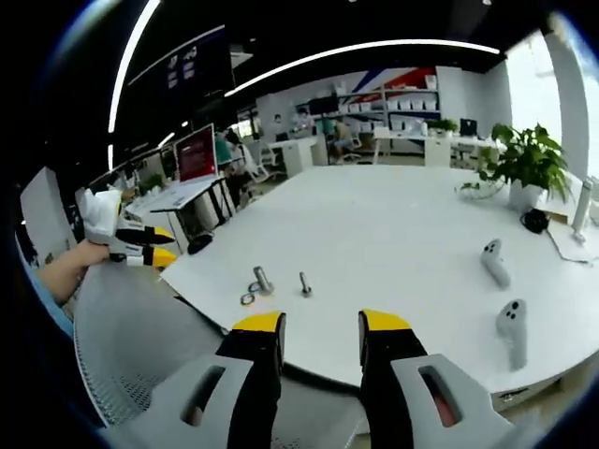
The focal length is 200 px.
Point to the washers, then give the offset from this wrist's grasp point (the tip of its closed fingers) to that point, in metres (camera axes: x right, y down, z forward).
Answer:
[248,299], offset (-0.153, 0.107, 0.274)

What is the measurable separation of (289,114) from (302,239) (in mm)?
5994

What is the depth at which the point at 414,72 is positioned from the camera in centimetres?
334.1

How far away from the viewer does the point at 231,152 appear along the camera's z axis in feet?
7.972

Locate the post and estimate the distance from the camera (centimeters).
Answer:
(261, 279), 39.2 centimeters

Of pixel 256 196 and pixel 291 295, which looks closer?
pixel 291 295

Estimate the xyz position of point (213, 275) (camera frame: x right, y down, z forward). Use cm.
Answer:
(-27.6, 13.8, 49.7)

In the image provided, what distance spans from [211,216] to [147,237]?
7.497ft

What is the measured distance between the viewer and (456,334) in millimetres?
231

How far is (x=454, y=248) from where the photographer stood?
0.409 m

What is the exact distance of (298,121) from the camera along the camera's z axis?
4965 millimetres

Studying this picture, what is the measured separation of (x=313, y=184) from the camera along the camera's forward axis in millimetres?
1027

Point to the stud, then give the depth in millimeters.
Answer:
[304,283], 377 millimeters

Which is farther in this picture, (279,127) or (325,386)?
(279,127)

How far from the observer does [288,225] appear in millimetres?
673

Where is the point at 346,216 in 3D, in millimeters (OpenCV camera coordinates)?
(114, -32, 656)

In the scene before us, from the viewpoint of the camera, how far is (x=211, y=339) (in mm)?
317

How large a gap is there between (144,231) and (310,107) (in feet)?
13.844

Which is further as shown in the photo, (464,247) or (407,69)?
(407,69)

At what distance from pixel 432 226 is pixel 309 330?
443 millimetres

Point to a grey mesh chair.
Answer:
[141, 345]
